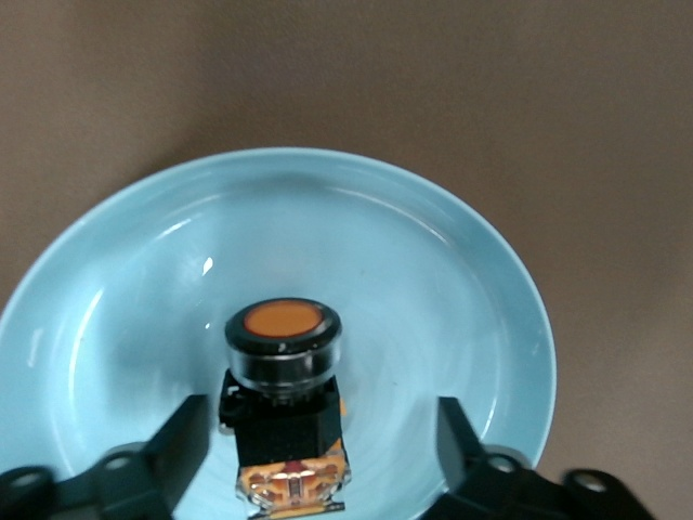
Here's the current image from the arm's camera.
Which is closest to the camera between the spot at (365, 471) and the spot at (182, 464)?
The spot at (182, 464)

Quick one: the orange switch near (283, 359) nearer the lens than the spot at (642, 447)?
Yes

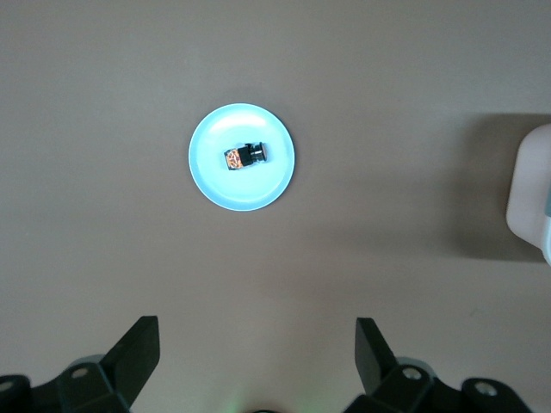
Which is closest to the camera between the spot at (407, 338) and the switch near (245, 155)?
The switch near (245, 155)

